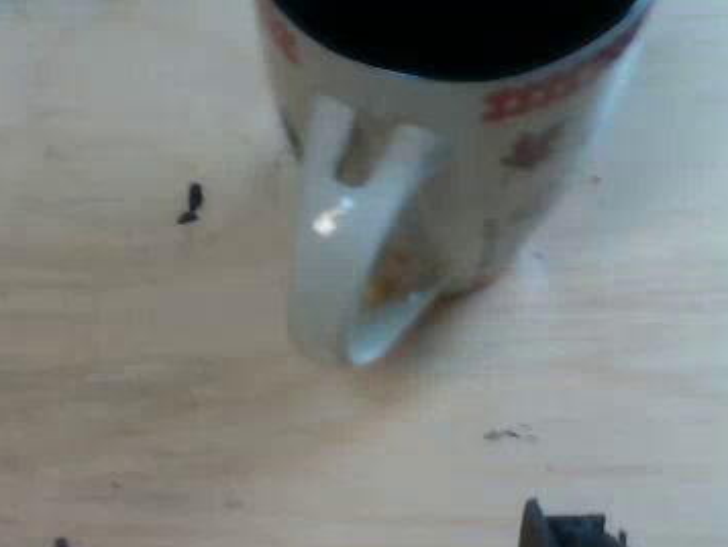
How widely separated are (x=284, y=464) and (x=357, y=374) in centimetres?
3.0

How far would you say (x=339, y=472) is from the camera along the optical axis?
0.293m

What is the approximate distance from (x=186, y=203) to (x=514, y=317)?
93 millimetres

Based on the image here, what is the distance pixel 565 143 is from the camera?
25.7 cm

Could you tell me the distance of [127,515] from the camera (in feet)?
0.943

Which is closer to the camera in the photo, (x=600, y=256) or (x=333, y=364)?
(x=333, y=364)

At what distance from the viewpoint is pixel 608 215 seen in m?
0.331

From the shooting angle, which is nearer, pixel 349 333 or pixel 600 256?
pixel 349 333

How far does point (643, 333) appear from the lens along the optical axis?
1.025ft

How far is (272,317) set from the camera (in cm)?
31.6

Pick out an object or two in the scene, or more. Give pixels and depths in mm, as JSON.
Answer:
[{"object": "white mug", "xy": [459, 92], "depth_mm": 229}, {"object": "wooden table", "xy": [11, 378], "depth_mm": 308}]

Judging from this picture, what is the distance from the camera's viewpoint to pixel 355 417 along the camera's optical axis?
30.0cm

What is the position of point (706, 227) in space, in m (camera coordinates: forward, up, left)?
(0.329, 0.011, -0.087)

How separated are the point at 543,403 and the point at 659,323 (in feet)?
0.120

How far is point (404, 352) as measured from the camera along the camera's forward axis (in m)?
0.310

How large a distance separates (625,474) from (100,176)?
0.522ft

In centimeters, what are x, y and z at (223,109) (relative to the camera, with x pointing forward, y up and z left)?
(35.2, 4.6, 4.0)
